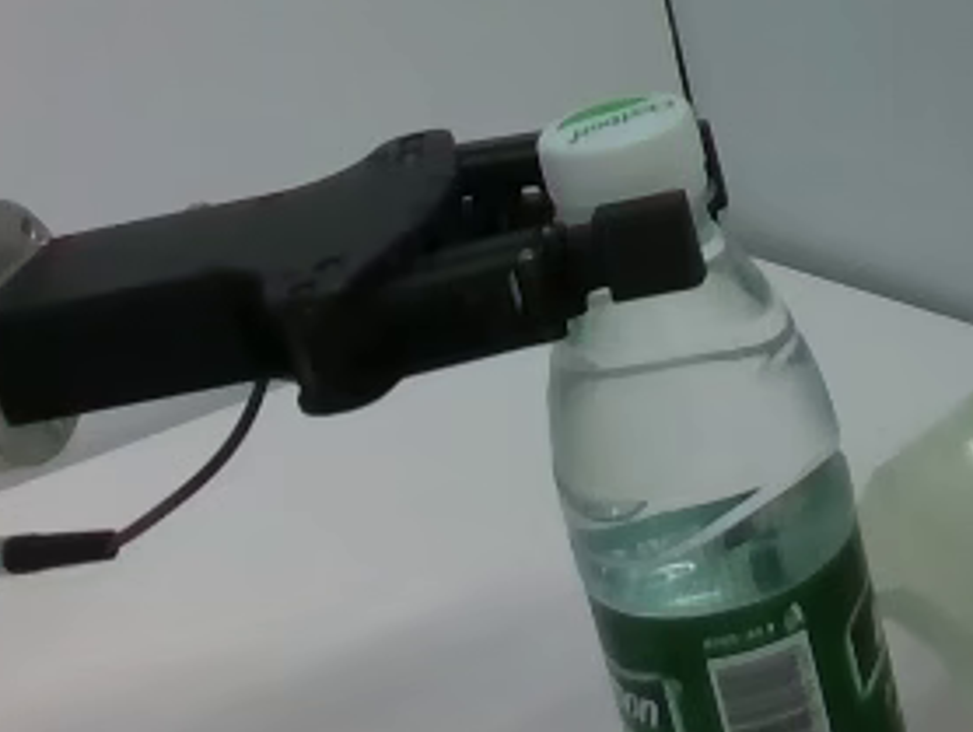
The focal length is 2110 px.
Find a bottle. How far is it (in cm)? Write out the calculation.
Position in the image: (698, 432)
Opposite edges: (572, 545), (847, 477)
Apparent size = √((847 − 572)² + (545 − 477)²) = 283 px
Actual size ≈ 5.8 cm
Distance = focal length × actual size / apparent size = 2110 × 5.8 / 283 = 43.2 cm
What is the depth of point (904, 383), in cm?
75.2
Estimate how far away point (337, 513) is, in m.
0.738
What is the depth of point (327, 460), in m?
0.790
